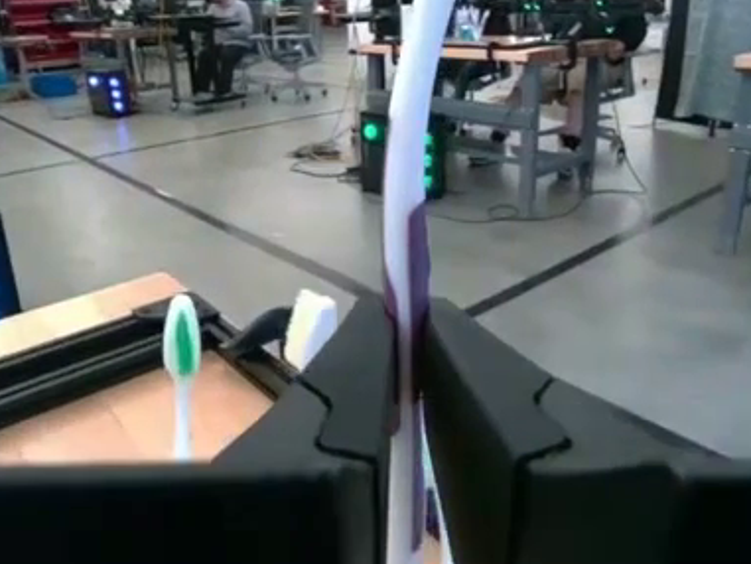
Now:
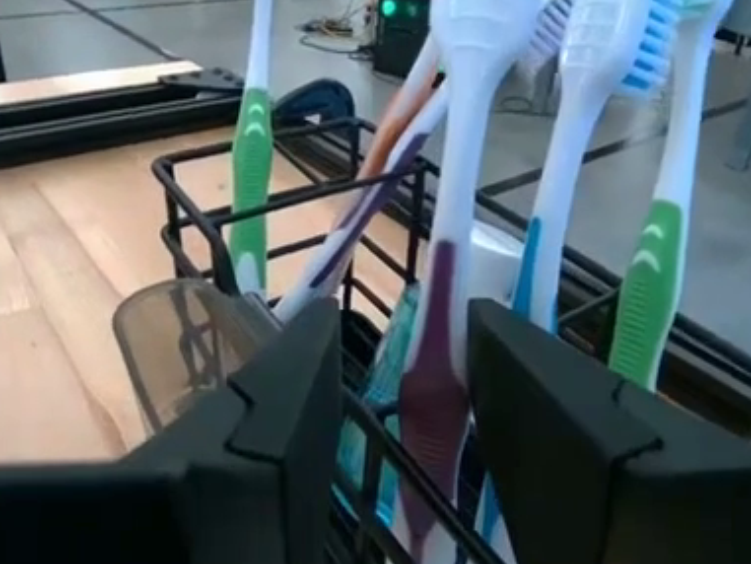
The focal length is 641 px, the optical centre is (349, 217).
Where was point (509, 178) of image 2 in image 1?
[496, 294]
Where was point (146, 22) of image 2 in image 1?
[143, 165]
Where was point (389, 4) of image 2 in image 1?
[370, 129]
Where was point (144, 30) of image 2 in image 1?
[141, 173]
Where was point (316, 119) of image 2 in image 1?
[273, 347]
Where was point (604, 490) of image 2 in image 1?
on the gripper
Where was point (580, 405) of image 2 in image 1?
on the gripper
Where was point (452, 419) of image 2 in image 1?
moved
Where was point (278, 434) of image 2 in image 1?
on the gripper
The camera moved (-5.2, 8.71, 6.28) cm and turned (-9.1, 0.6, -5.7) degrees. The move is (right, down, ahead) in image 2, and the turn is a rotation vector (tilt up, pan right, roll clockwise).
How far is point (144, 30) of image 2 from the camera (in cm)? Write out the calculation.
In image 1: (141, 173)
Lens distortion: small
With the camera's turn undone = (141, 173) rotated by (9.1, -0.6, 5.7) degrees = (139, 47)
Disparity in y = 47 - 30 = 17 px
Pixels from centre = 47 - 217 = -170 px
Depth = (focal length · move down - pixels from centre · move ahead) / disparity = (641 · 8.71 - (-170) · 6.28) / 17 = (5583.11 - (-1067.6)) / 17 = 6650.71 / 17 = 391.2 cm
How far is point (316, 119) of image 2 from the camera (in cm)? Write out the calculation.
In image 1: (273, 347)
Lens distortion: small
With the camera's turn undone = (273, 347) rotated by (9.1, -0.6, 5.7) degrees = (260, 235)
Disparity in y = 235 - 119 = 116 px
Pixels from centre = 235 - 217 = 18 px
Depth = (focal length · move down - pixels from centre · move ahead) / disparity = (641 · 8.71 - 18 · 6.28) / 116 = (5583.11 - 113.04) / 116 = 5470.07 / 116 = 47.2 cm
